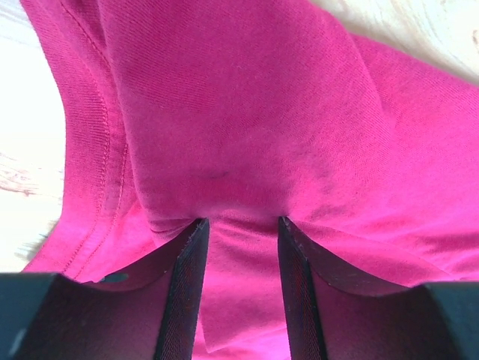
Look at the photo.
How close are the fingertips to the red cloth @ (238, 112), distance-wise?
0.061 m
